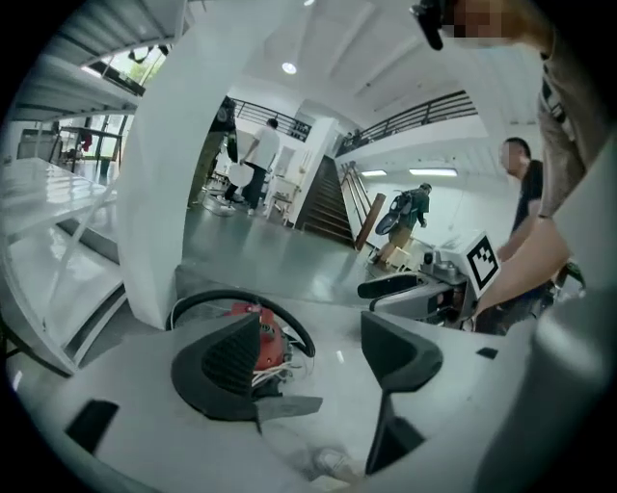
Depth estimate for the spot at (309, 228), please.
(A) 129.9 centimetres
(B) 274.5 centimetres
B
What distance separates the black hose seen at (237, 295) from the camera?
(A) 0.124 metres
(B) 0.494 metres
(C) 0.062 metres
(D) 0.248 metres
B
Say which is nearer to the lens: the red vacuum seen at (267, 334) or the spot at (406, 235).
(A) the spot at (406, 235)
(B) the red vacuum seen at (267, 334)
B
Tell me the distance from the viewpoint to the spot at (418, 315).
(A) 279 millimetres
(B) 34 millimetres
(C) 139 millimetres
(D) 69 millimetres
C
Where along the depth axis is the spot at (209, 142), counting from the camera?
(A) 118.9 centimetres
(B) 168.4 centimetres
A
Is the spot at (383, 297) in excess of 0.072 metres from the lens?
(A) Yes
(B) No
A
